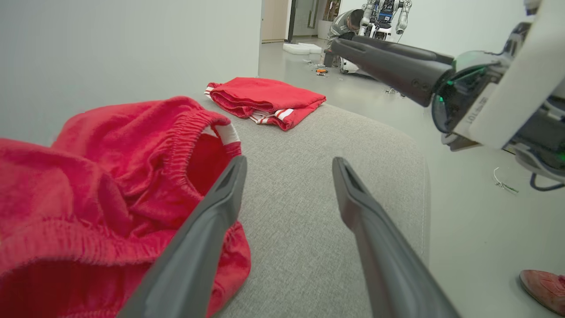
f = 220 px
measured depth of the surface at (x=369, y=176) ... 30 centimeters
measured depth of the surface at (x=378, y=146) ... 38 centimeters
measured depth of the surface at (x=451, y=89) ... 12 centimeters
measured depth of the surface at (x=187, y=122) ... 14 centimeters
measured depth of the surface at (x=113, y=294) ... 9 centimeters
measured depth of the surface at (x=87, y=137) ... 12 centimeters
